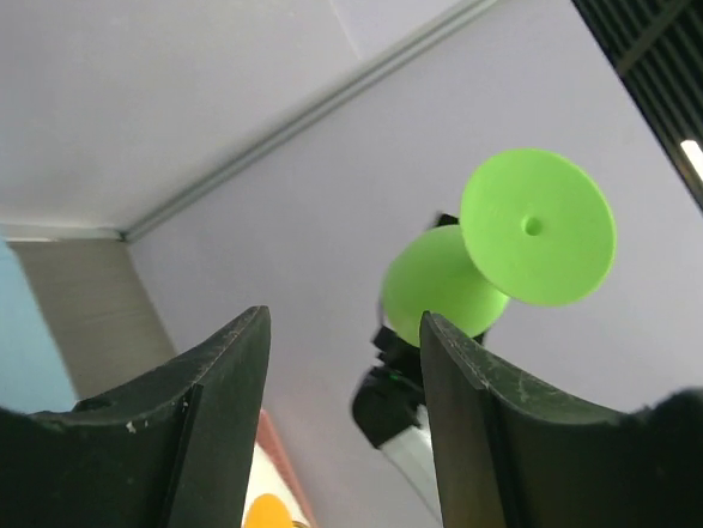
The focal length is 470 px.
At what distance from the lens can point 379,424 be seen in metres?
0.49

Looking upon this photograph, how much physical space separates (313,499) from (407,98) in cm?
77.9

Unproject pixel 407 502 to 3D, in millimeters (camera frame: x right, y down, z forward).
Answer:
(104, 442, 867)

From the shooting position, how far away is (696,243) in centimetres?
75.2

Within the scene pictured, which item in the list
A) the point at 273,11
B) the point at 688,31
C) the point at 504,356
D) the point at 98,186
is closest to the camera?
the point at 273,11

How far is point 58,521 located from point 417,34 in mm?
894

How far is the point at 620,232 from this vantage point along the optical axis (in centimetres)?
77.7

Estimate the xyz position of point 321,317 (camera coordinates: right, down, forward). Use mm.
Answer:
(-57, 102, 894)

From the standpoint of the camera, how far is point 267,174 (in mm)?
911

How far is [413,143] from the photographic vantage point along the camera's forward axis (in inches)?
33.40

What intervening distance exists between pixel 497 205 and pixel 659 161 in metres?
0.70

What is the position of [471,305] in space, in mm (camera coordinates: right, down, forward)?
(84, 29, 330)

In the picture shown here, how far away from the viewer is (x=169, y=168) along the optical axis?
2.705ft

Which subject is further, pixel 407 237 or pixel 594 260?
pixel 407 237

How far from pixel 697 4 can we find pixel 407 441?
299.2 centimetres

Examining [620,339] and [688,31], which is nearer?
[620,339]

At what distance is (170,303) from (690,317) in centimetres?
93.8

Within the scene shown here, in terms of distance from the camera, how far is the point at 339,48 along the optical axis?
74.0 cm

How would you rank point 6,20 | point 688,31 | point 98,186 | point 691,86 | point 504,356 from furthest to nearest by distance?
point 691,86 → point 688,31 → point 504,356 → point 98,186 → point 6,20

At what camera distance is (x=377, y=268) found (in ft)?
2.85

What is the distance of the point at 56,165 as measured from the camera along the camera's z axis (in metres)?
0.65

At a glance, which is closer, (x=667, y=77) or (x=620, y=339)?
(x=620, y=339)

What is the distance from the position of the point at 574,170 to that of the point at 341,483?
2.695 ft
